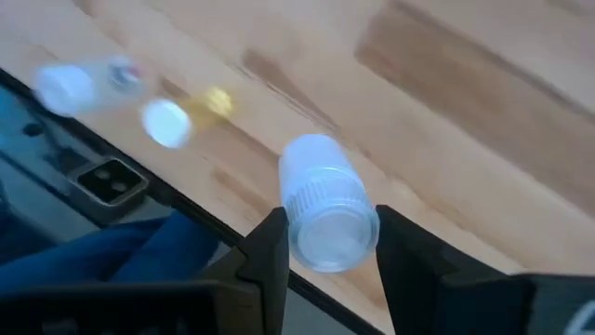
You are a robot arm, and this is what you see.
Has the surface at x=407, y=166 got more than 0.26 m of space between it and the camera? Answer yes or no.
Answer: no
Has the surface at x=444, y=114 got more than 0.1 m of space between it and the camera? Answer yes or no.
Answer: yes
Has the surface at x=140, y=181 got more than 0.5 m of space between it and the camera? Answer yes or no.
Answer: no
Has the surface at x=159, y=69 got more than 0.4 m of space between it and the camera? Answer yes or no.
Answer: no
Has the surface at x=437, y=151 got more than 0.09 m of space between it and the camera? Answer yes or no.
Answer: yes
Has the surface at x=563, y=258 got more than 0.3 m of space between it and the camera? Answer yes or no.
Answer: no
